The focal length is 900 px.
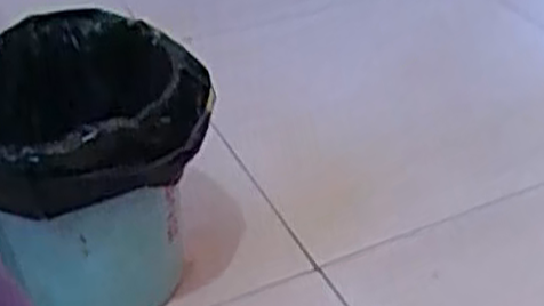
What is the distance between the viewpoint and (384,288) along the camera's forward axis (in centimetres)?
104.8

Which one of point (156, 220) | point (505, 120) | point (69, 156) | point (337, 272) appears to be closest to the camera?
point (69, 156)

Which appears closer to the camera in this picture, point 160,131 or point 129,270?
point 160,131

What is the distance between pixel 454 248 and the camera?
108.7 centimetres

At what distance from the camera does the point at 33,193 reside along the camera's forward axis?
87.4 centimetres

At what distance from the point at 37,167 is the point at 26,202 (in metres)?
0.04

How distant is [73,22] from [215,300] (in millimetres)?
366

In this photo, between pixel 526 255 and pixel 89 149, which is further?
pixel 526 255

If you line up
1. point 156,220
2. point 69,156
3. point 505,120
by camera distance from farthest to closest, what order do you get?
point 505,120, point 156,220, point 69,156

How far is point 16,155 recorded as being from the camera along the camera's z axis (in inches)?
32.95

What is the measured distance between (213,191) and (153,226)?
0.989ft

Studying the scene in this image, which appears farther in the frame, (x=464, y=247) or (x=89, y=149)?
(x=464, y=247)

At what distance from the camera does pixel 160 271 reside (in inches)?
41.08

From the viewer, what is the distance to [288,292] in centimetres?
107.2

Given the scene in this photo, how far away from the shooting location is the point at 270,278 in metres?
1.09

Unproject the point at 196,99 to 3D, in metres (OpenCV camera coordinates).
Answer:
(-0.083, -0.058, 0.994)

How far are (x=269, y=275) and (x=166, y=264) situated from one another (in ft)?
0.43

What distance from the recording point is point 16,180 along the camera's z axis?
85.8cm

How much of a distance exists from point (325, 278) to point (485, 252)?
7.83 inches

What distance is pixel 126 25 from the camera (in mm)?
999

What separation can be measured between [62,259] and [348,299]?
1.055 feet

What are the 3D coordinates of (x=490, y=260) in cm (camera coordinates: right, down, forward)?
(26.0, 12.8, 106.9)

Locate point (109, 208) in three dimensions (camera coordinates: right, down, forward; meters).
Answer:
(-0.163, 0.055, 0.907)
